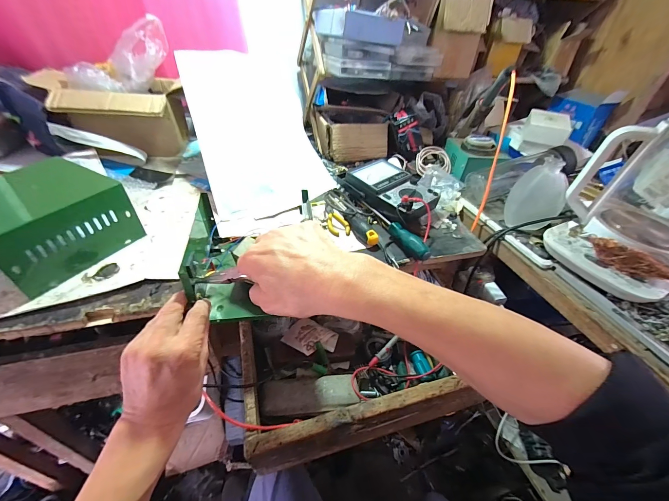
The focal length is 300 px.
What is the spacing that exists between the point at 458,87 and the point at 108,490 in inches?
37.82

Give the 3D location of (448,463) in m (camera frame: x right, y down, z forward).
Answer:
(0.339, 0.635, 0.884)

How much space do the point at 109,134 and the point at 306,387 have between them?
0.685 m

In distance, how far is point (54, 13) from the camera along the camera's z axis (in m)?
0.584

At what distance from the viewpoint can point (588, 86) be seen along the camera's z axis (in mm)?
817

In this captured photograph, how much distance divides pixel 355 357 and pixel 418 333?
34.9 centimetres

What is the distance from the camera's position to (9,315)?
0.377 metres

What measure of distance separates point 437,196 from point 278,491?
0.606 metres

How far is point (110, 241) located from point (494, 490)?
3.289 feet

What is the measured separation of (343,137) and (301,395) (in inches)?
21.45

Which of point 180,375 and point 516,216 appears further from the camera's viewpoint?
point 516,216

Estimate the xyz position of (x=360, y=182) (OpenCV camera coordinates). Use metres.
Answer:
(0.050, -0.133, 0.581)

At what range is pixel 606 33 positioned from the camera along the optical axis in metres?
0.760

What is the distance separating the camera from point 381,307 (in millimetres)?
231

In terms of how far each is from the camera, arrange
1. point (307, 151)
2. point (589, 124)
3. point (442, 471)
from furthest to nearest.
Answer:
point (442, 471), point (589, 124), point (307, 151)

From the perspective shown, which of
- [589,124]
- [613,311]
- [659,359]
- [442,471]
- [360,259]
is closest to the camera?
[360,259]

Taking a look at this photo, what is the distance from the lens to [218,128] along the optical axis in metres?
0.619

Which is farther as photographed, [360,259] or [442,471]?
[442,471]

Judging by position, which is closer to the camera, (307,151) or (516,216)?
(516,216)

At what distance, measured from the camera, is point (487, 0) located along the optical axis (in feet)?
2.049

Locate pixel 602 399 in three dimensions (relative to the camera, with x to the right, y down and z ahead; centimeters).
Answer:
(18.0, 10.0, 19.9)

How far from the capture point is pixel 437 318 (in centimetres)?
22.3

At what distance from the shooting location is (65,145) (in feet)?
2.059
